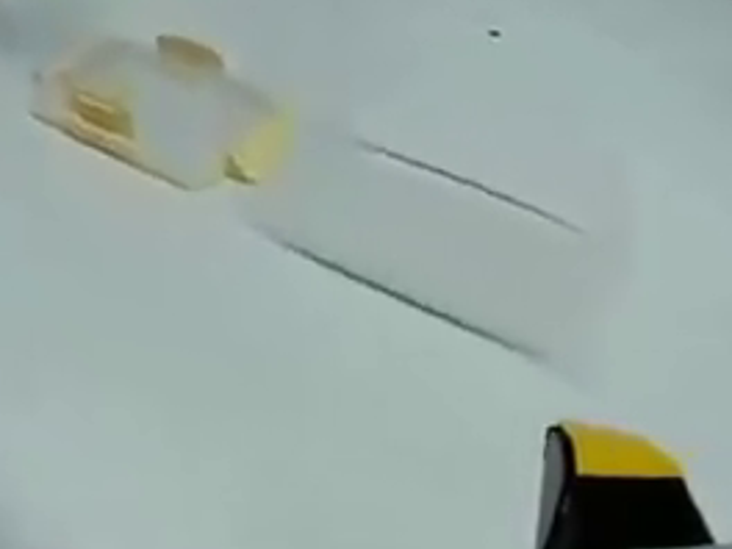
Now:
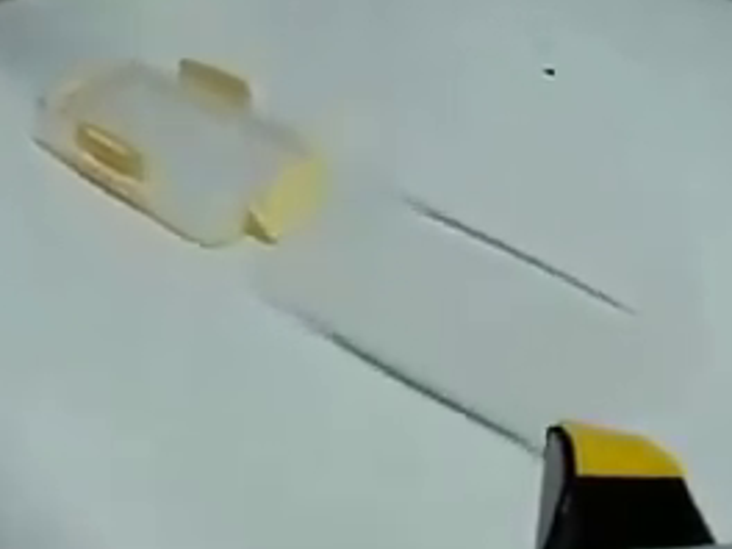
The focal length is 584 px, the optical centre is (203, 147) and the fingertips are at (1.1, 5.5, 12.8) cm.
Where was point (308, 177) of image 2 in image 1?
[280, 130]
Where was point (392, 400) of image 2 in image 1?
[378, 316]
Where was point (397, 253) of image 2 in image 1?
[366, 189]
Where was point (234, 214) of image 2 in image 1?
[215, 161]
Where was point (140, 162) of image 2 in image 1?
[128, 120]
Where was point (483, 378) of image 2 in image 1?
[457, 291]
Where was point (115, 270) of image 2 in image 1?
[113, 214]
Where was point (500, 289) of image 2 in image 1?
[464, 217]
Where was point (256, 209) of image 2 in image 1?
[235, 155]
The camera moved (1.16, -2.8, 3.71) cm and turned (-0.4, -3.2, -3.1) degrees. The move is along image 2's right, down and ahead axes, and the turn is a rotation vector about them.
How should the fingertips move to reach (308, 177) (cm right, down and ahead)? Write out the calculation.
Same point in image 1: (280, 130)
Lens distortion: small
Corrected for the turn = (280, 130) rotated by (0.4, 3.2, 3.1) degrees = (314, 131)
Parallax in y = 131 − 177 = -46 px
Pixels from centre = 131 − 147 = -16 px
Depth = (focal length × move down − pixels from centre × move ahead) / parallax = (584 × (-2.8) − (-16) × 3.71) / (-46) = (-1635.2 − (-59.36)) / (-46) = -1575.84 / (-46) = 34.3 cm
Right of the camera = (x − centre x) × depth / focal length = (308 − 203) × 34.3 / 584 = 6.2 cm
Down from the camera = (y − centre y) × depth / focal length = (177 − 147) × 34.3 / 584 = 1.8 cm
Offset = (right, down, depth) − fingertips = (6.2, 1.8, 34.3) − (1.1, 5.5, 12.8) = (5.1, -3.7, 21.5) cm
Would closing now pinch that exact spot? no
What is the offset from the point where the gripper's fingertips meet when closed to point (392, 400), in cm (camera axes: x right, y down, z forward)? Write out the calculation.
Same point in image 1: (378, 316)
Lens distortion: too large to triangulate
Depth by eye ≈ 23.3 cm
Right of the camera ≈ 8.4 cm
Down from the camera ≈ 11.3 cm
Offset = (right, down, depth) − fingertips = (8.4, 11.3, 23.3) − (1.1, 5.5, 12.8) = (7.3, 5.8, 10.5) cm
Would closing now pinch that exact spot? no
